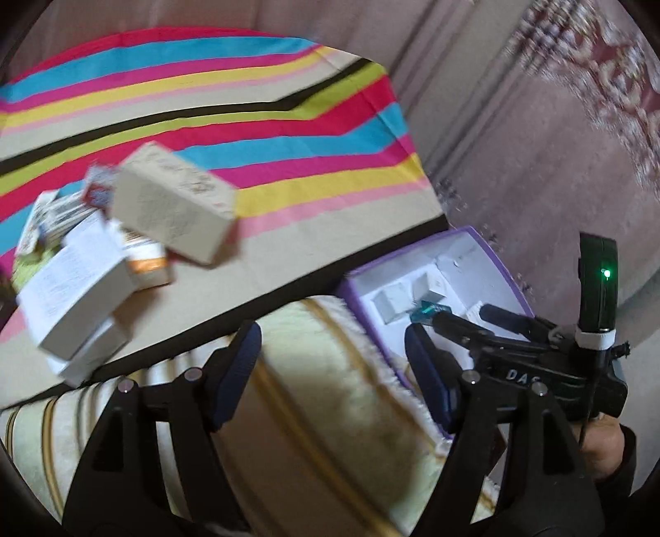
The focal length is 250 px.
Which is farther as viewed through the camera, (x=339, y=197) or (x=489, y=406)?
(x=339, y=197)

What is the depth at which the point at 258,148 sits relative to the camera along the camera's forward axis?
0.329 meters

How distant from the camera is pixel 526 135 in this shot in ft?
2.160

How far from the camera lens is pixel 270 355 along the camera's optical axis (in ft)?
0.486

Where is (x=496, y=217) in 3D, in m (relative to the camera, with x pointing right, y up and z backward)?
(0.662, 0.166, -0.868)

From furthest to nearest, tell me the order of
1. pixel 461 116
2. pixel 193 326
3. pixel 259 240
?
pixel 461 116 → pixel 259 240 → pixel 193 326

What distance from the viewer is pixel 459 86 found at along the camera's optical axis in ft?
2.258

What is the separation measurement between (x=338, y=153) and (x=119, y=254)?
36.7cm

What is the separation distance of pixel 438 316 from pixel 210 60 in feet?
2.097

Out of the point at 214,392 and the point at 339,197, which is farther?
the point at 339,197

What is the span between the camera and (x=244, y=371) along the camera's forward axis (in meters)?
0.089

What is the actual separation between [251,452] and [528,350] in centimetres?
17.2

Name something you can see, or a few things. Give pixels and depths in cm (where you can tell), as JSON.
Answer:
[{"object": "beige carton", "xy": [175, 215], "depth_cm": 15.5}, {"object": "white carton", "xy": [76, 298]}, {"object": "teal packet", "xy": [429, 309], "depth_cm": 36.8}, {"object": "orange-and-white pack", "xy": [144, 264], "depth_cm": 15.1}, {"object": "purple box", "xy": [413, 248], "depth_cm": 31.8}]

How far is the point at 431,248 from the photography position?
14.97 inches

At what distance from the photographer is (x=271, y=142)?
1.153 ft

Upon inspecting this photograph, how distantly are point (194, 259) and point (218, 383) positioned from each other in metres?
0.144

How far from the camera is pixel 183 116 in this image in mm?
325

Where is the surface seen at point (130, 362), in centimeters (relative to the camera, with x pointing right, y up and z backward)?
(-14.9, -7.6, -13.0)
